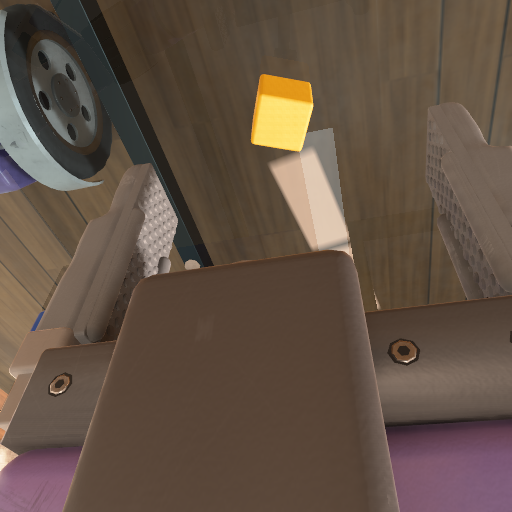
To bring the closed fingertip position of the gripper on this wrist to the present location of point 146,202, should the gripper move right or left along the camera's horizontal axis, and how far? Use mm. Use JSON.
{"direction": "left", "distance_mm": 49}

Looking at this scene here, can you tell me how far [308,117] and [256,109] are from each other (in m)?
0.03

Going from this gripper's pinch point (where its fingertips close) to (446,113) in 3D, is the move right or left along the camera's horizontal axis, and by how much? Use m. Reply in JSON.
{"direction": "right", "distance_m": 0.046}

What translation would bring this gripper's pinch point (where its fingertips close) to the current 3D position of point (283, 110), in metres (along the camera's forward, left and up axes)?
(0.060, -0.002, 0.042)

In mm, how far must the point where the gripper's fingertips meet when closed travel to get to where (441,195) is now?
52

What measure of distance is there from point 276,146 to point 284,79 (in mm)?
36

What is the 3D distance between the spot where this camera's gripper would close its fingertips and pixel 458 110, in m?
0.06

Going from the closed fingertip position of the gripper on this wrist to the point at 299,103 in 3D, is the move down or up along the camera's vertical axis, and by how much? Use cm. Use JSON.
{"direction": "up", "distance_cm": 4.4}

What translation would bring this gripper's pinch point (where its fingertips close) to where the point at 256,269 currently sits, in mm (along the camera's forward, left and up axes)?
(-98, 12, -33)

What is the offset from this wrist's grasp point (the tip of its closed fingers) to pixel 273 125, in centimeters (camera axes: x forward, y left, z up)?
(6.5, 0.3, 3.6)

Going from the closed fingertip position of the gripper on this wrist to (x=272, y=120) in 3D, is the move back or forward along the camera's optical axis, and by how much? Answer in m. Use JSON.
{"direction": "forward", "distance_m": 0.064}

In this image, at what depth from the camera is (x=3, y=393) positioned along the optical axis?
7.088ft

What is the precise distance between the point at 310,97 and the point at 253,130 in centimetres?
3.3

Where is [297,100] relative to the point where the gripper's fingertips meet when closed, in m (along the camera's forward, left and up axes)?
(0.057, -0.009, 0.046)

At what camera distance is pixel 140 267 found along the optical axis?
0.437 ft

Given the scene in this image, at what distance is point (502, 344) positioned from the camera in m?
0.06

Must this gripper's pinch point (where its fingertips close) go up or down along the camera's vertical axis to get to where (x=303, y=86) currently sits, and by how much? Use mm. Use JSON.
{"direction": "up", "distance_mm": 58}

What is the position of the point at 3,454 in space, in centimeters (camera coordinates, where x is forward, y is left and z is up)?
(257.7, 152.3, -119.7)

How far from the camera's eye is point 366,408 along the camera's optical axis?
40 millimetres
